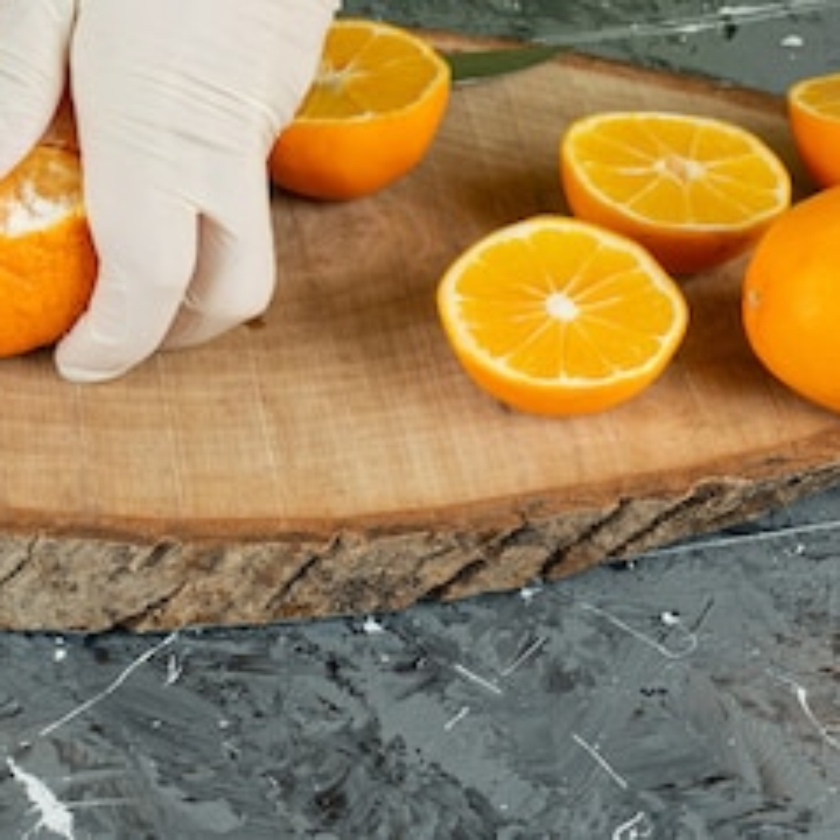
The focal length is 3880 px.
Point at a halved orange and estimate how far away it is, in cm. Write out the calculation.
Pixel: (561, 316)
Edges: (435, 299), (684, 330)
Span in pixels = sqrt((684 - 435)**2 + (330 - 299)**2) = 251 px
Physical span ~ 6.4 cm
Depth = focal length * physical span / span in pixels = 3880 * 6.4 / 251 = 98.9 cm
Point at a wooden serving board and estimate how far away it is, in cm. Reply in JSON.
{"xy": [99, 470], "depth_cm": 95.9}
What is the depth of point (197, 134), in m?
0.975
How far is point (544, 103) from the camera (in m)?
1.145
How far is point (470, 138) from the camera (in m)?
1.126
